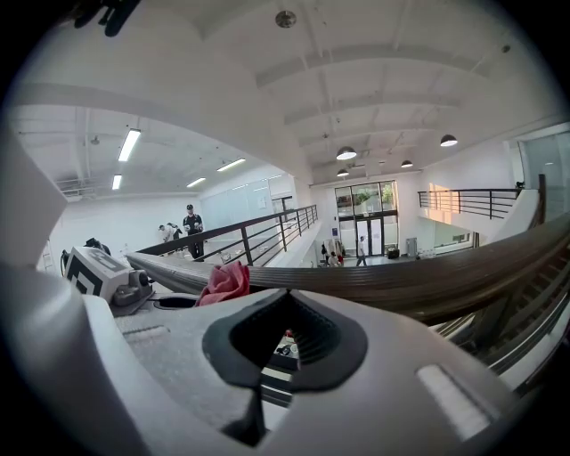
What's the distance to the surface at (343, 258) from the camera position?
296.0 in.

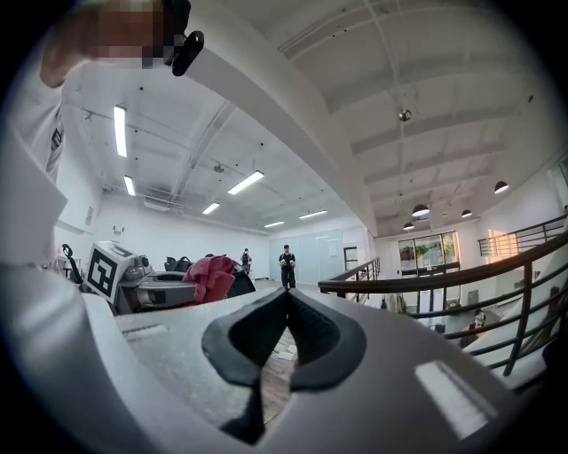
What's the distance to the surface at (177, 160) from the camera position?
103.8 in.

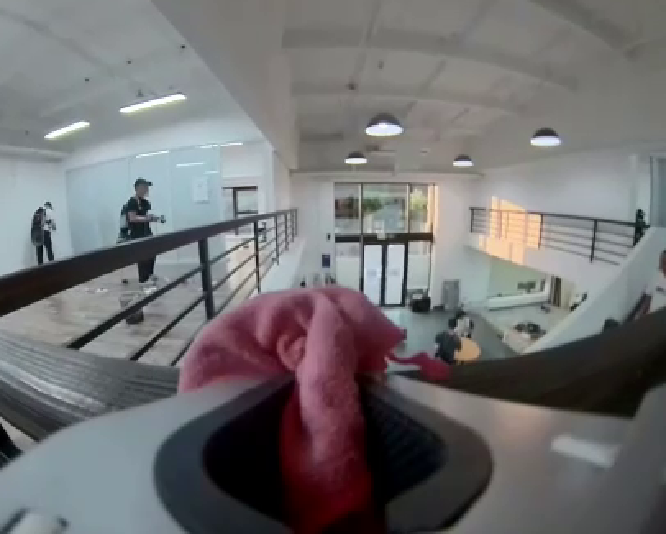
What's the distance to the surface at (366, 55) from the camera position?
125.1 in.

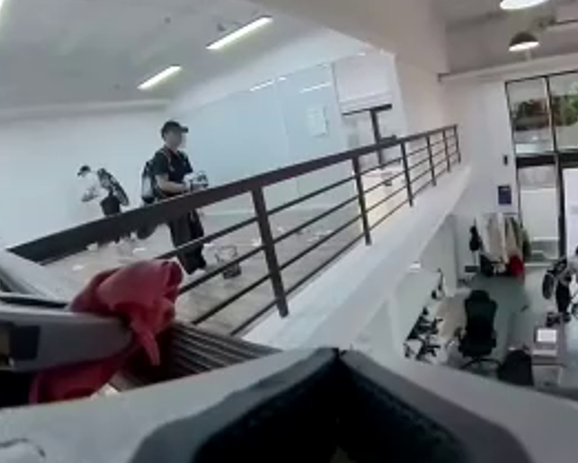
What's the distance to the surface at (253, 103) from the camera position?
222.6 in.

